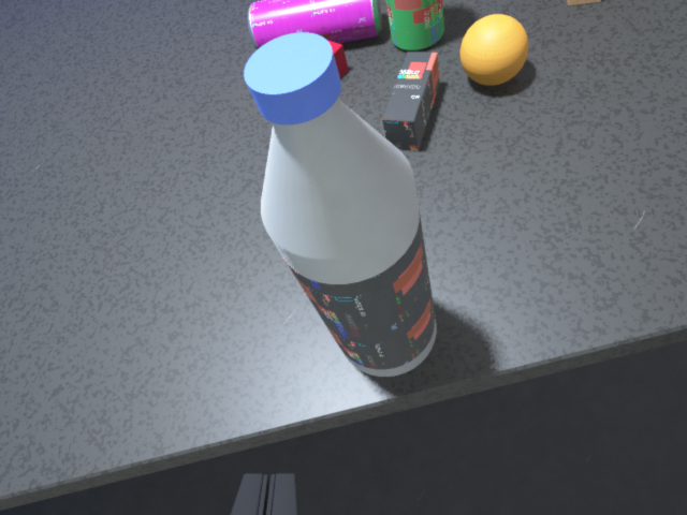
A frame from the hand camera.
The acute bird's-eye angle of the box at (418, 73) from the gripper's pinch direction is 71°.
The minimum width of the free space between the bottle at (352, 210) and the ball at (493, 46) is 199 mm.
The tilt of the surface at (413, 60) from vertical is 90°.
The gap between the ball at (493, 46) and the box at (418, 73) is 19 mm.
